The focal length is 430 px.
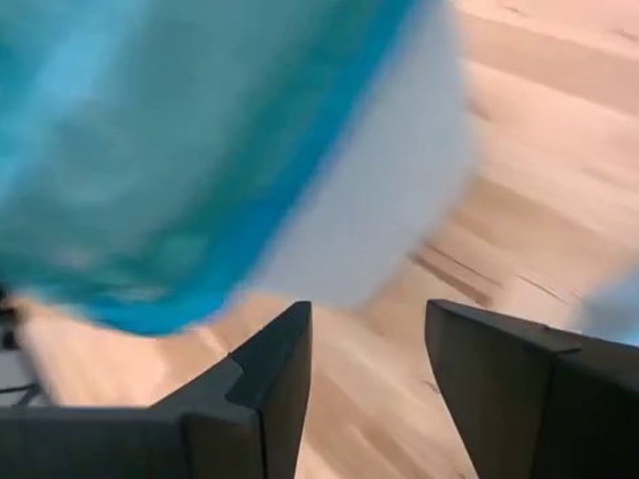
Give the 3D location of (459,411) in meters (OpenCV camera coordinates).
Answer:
(0.028, 0.034, 0.085)

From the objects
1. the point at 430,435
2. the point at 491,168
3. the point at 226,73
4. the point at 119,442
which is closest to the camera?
the point at 119,442

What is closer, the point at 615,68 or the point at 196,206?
the point at 196,206

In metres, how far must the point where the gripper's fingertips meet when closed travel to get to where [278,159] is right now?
0.08

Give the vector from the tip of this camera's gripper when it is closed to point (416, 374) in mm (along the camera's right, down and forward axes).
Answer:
(61, 84, 218)

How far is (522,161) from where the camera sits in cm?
33.4

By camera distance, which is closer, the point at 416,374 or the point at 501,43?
the point at 416,374

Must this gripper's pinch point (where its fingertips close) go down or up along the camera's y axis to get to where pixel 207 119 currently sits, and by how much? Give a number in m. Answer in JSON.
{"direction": "up", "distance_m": 0.059}

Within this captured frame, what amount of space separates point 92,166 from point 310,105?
7.8 cm

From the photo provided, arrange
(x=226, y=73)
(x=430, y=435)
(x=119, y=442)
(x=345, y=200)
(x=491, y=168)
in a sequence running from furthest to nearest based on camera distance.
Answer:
(x=491, y=168) → (x=430, y=435) → (x=345, y=200) → (x=226, y=73) → (x=119, y=442)

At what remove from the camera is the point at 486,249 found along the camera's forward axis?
32.7 cm

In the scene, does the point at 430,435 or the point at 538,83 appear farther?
the point at 538,83

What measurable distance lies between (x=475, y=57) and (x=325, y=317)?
0.27 m

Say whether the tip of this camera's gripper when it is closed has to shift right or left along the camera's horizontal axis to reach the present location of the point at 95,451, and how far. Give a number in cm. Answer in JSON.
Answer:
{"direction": "left", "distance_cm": 3.2}

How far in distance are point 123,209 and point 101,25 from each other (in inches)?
2.14

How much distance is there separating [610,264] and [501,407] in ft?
0.92

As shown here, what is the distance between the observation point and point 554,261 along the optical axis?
30.4cm

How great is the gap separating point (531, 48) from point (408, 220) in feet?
0.65

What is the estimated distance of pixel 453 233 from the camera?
34.3cm

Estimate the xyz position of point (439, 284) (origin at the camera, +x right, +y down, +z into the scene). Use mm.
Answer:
(95, 35, 337)

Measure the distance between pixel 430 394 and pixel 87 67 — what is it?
295 mm

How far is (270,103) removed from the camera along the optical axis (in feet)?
0.51

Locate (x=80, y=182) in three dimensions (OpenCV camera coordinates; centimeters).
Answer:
(-7.3, -1.7, 13.3)

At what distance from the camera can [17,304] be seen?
0.60 meters

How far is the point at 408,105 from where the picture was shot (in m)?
0.22

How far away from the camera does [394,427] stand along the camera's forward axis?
32.3cm

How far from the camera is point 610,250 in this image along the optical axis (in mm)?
289
